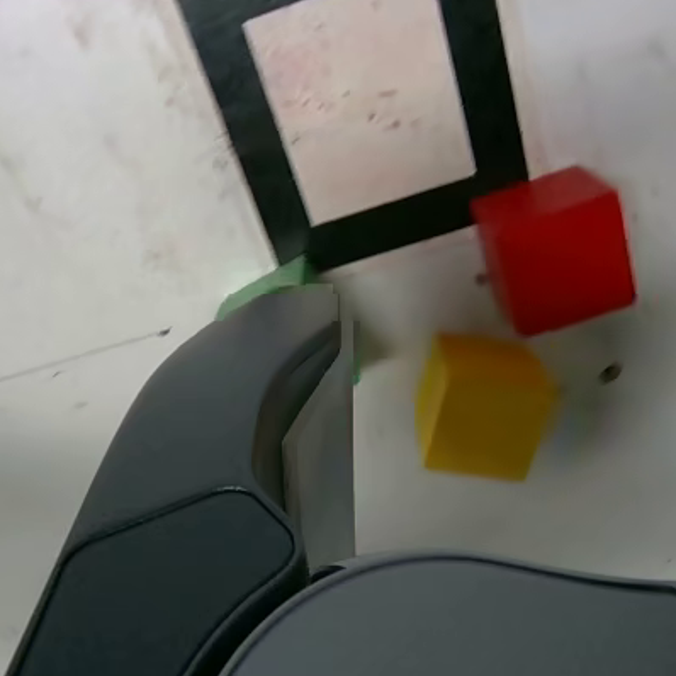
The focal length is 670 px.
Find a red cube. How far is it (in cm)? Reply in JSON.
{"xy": [554, 250], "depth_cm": 20.5}
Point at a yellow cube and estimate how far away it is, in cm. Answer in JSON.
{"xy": [484, 406], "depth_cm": 23.3}
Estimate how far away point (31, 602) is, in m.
0.346
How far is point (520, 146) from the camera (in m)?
0.229
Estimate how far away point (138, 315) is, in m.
0.265
